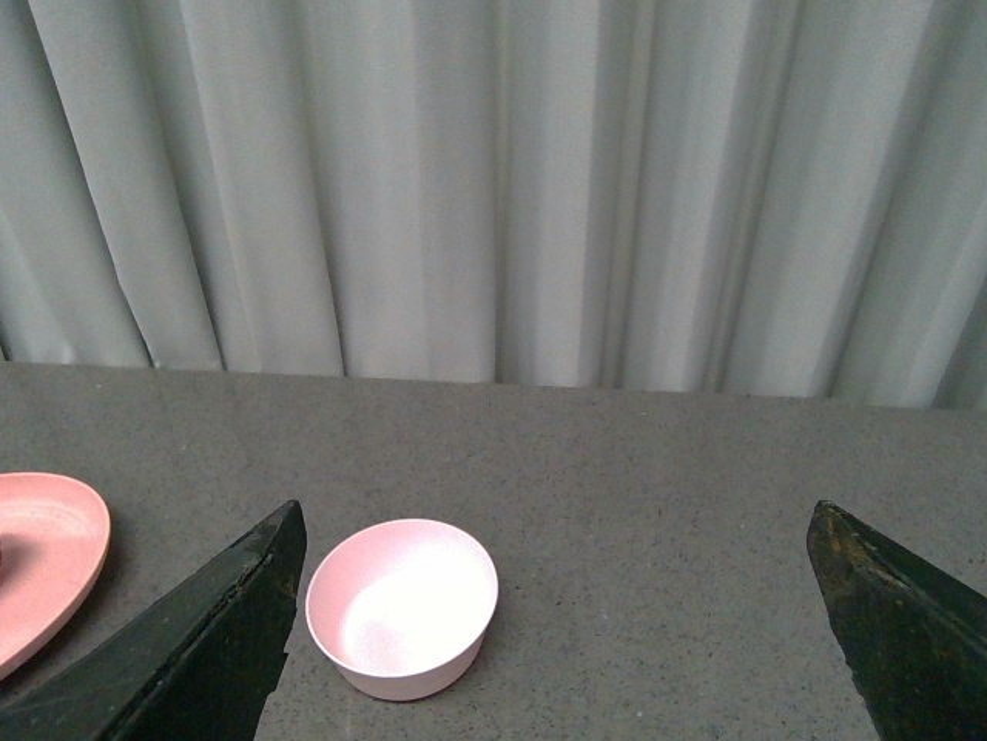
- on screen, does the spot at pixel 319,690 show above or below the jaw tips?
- below
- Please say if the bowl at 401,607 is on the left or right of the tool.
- left
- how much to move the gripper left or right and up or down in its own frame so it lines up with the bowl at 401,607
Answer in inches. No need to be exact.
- 3 inches left and 11 inches down
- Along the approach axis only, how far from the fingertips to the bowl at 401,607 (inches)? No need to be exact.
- 9 inches
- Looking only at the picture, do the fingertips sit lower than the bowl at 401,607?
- no
